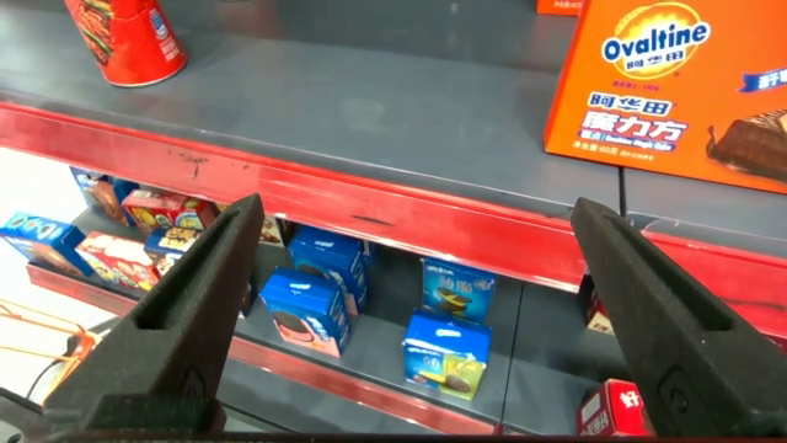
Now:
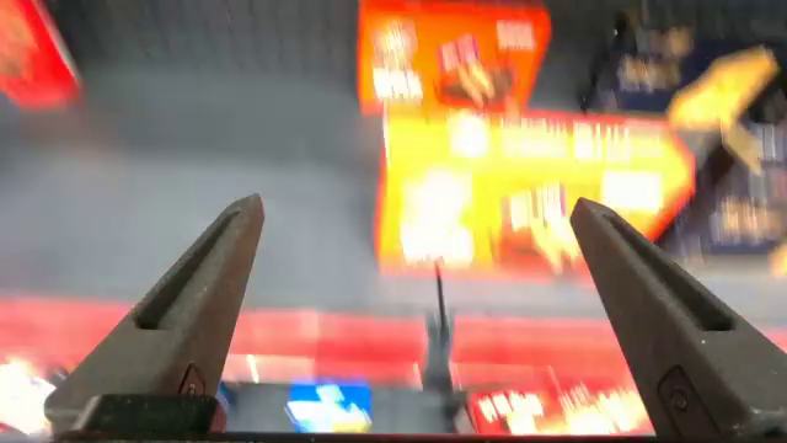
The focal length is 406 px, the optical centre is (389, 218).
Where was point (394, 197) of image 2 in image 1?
[588, 52]
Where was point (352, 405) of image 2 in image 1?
[470, 351]
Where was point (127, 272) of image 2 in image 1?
[287, 129]
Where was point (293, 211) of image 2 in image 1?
[452, 97]
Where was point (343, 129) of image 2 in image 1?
[516, 33]
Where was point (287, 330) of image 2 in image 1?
[431, 204]
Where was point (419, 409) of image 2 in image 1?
[540, 384]
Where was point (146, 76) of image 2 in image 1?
out of view
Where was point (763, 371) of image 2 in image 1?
on the gripper
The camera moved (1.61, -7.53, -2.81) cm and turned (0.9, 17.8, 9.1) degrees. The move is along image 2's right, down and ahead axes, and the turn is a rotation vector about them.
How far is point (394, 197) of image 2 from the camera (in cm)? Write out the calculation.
In image 1: (588, 52)
Lens distortion: small
Corrected for the turn = (588, 52) rotated by (-0.9, -17.8, -9.1) degrees = (423, 56)
Disparity in y = 56 − 197 = -141 px
Pixels from centre = 56 − 218 = -162 px
Depth = (focal length × move down − pixels from centre × move ahead) ÷ disparity = (406 × (-7.53) − (-162) × (-2.81)) ÷ (-141) = (-3057.18 − 455.22) ÷ (-141) = -3512.4 ÷ (-141) = 24.9 cm
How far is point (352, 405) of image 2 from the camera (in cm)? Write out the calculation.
In image 1: (470, 351)
Lens distortion: small
Corrected for the turn = (470, 351) rotated by (-0.9, -17.8, -9.1) degrees = (363, 351)
Disparity in y = 351 − 405 = -54 px
Pixels from centre = 351 − 218 = 133 px
Depth = (focal length × move down − pixels from centre × move ahead) ÷ disparity = (406 × (-7.53) − 133 × (-2.81)) ÷ (-54) = (-3057.18 − (-373.73)) ÷ (-54) = -2683.45 ÷ (-54) = 49.7 cm
